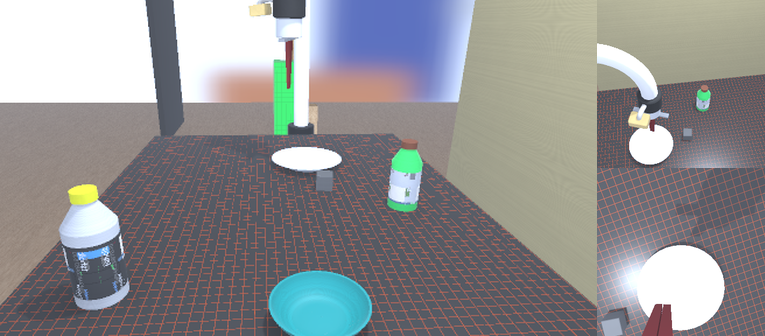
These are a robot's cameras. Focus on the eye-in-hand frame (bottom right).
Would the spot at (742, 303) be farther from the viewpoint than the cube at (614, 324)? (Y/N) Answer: Y
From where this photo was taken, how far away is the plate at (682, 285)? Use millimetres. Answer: The plate at (682, 285) appears at a camera distance of 354 millimetres.
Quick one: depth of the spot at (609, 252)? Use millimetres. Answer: Relative to the camera, the spot at (609, 252) sits at a depth of 341 millimetres.
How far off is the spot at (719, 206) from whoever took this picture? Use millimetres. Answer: The estimated depth of the spot at (719, 206) from the camera is 348 millimetres.
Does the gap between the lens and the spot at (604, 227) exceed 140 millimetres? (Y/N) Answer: Y
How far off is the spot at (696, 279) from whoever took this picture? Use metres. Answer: The depth of the spot at (696, 279) is 0.354 metres.
